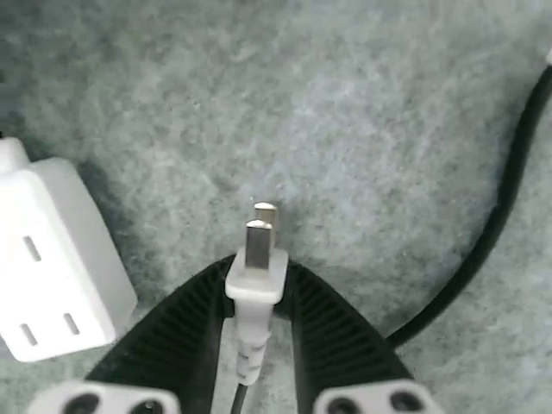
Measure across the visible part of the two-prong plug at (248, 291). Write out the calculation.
True span ≈ 1.5 cm
Edges: (225, 287), (280, 298)
Span in pixels = sqrt((280 - 225)^2 + (298 - 287)^2) = 56 px
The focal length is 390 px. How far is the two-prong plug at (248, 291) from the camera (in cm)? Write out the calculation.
Depth = focal length * true span / span in pixels = 390 * 1.5 / 56 = 10.4 cm
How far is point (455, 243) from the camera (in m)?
0.12
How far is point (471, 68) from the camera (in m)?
0.10
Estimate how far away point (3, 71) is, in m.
0.09
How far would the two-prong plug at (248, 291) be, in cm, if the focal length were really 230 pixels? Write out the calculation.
Depth = focal length * true span / span in pixels = 230 * 1.5 / 56 = 6.2 cm
